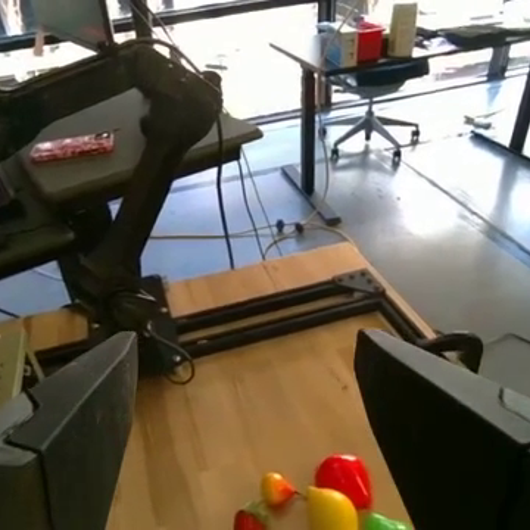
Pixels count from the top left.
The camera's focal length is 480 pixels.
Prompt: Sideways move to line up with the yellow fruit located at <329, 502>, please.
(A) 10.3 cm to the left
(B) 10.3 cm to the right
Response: (B) 10.3 cm to the right

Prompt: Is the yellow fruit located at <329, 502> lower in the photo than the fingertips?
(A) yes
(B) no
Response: (A) yes

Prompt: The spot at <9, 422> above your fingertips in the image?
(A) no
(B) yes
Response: (A) no

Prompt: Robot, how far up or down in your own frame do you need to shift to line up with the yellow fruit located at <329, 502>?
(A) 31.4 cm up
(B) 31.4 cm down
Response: (B) 31.4 cm down

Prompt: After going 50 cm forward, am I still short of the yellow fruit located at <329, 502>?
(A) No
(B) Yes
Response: (A) No

